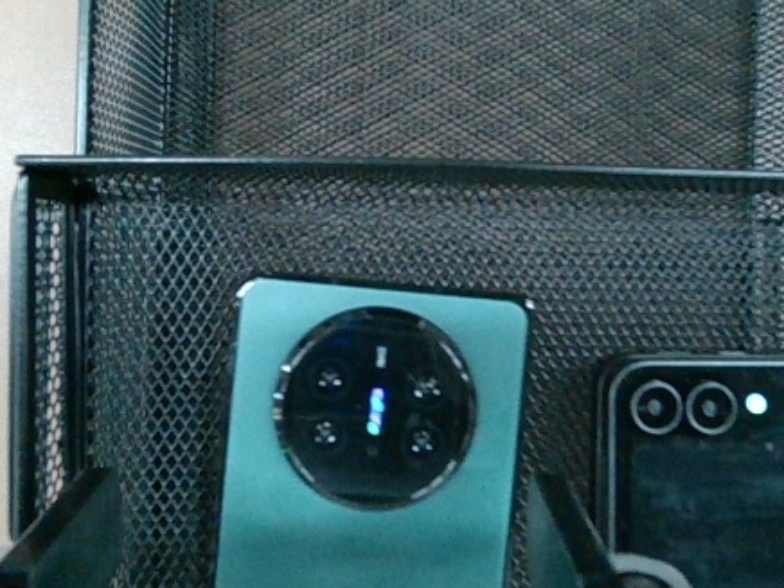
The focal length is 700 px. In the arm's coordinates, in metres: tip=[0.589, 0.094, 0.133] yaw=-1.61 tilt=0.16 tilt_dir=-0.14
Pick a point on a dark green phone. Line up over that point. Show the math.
Dark green phone: pixel (369, 493)
Going straight down, the gripper lands at: (330, 489)
Offset right in the picture ≈ 0.009 m
Offset up in the picture ≈ -0.002 m
Picture right, in the arm's axes = (cos(yaw), sin(yaw)) = (cos(-1.61), sin(-1.61)) = (-0.039, -0.999)
Picture up, in the arm's axes = (-sin(yaw), cos(yaw)) = (0.999, -0.039)
Move = offset right × picture right + offset up × picture up = 0.009 × (-0.039, -0.999) + (-0.002) × (0.999, -0.039) = (-0.002, -0.009) m
New position = tip + move = (0.589, 0.094) + (-0.002, -0.009) = (0.587, 0.085) m
Length of the move = √((-0.002)² + (-0.009)²) = 0.009 m
Lined up before the move (within 0.02 m)? 0.009 < 0.02, so yes
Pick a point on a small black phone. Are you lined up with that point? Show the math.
Small black phone: pixel (750, 506)
Going straight down, the gripper lands at: (330, 489)
Offset right in the picture ≈ 0.100 m
Offset up in the picture ≈ -0.006 m
Picture right, in the arm's axes = (cos(yaw), sin(yaw)) = (cos(-1.61), sin(-1.61)) = (-0.039, -0.999)
Picture up, in the arm's axes = (-sin(yaw), cos(yaw)) = (0.999, -0.039)
Move = offset right × picture right + offset up × picture up = 0.100 × (-0.039, -0.999) + (-0.006) × (0.999, -0.039) = (-0.010, -0.100) m
New position = tip + move = (0.589, 0.094) + (-0.010, -0.100) = (0.579, -0.006) m
Length of the move = √((-0.010)² + (-0.100)²) = 0.100 m
Lined up (within 0.02 m)? 0.100 ≥ 0.02, so no
